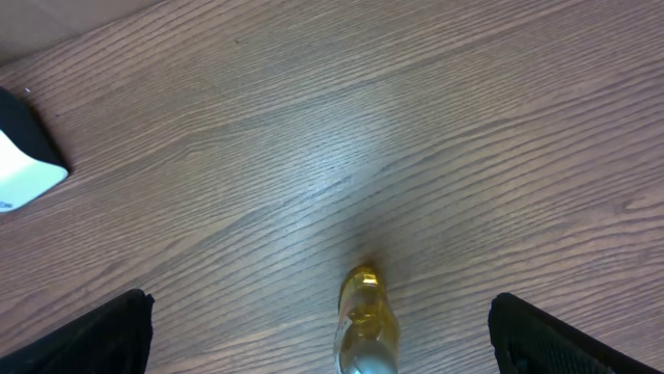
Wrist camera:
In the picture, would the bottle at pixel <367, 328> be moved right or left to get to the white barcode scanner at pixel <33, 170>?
Left
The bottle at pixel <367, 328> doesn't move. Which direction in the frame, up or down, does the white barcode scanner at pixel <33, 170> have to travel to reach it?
Down
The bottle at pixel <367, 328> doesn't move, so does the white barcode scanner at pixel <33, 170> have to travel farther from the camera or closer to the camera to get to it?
Closer
